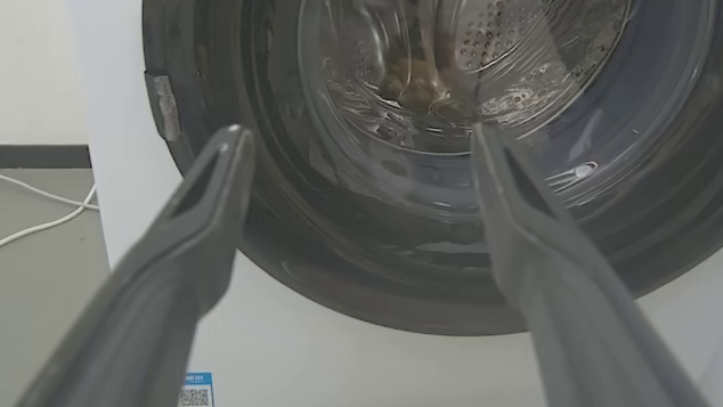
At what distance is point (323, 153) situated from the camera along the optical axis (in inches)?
17.03

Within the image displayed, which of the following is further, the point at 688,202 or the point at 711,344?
the point at 711,344

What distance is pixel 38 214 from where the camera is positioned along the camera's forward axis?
1.008m

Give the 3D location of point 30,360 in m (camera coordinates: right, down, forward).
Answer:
(-0.414, 0.195, 0.740)

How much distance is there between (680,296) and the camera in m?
0.576

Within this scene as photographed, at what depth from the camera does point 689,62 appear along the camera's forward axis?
40.9 cm

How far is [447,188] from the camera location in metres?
0.488

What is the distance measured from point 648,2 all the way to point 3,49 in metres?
1.035

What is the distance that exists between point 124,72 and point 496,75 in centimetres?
29.2

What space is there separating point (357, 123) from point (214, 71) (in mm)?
130

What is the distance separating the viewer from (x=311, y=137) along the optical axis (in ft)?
1.387

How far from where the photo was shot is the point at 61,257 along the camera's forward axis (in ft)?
3.024

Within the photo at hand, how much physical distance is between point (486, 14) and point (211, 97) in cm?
22.4

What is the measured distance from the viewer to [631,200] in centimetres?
46.8

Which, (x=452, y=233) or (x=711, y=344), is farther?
(x=711, y=344)

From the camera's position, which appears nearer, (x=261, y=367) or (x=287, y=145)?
(x=287, y=145)

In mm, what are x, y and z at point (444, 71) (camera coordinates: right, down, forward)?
(69, -110, 457)

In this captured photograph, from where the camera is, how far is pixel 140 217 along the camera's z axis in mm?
455

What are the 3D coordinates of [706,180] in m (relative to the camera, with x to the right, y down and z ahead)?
(0.278, -0.018, 0.445)

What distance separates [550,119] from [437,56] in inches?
4.79

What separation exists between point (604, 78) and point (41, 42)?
946 mm
